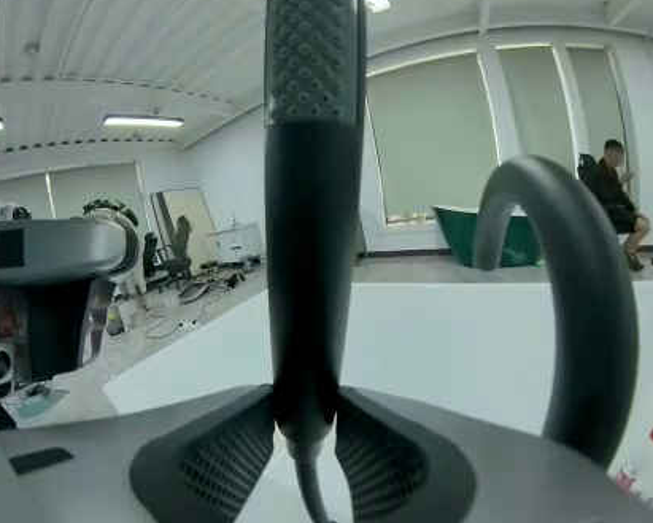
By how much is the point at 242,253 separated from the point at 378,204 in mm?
2489

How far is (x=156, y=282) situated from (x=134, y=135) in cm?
296.8

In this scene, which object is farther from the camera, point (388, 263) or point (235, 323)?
point (388, 263)

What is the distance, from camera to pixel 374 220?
3.470 meters

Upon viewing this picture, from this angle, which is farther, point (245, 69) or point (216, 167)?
point (216, 167)

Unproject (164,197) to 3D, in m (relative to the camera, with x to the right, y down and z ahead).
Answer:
(-3.202, -1.296, 4.090)

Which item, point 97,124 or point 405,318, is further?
point 97,124

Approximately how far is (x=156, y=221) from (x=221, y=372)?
491.4cm

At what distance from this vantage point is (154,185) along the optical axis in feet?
13.551

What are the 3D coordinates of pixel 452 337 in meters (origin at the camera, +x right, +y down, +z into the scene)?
(0.346, 0.206, 0.611)

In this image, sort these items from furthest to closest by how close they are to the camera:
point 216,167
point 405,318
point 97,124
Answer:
1. point 216,167
2. point 97,124
3. point 405,318

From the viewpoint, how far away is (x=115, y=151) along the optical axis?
3.445 m

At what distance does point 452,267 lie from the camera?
8.668ft

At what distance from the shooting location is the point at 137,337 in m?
1.979

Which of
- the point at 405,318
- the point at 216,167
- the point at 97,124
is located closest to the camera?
the point at 405,318

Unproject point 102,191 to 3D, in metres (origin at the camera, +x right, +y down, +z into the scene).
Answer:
(-4.285, -1.400, 3.425)

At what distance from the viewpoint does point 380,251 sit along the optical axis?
139.49 inches

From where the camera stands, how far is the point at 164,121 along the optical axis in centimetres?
279.2

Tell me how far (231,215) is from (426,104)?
3891mm

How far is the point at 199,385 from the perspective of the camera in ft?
1.471

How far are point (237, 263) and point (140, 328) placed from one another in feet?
7.492

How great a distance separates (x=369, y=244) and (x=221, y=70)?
10.668ft

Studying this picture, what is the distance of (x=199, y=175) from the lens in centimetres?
465.9
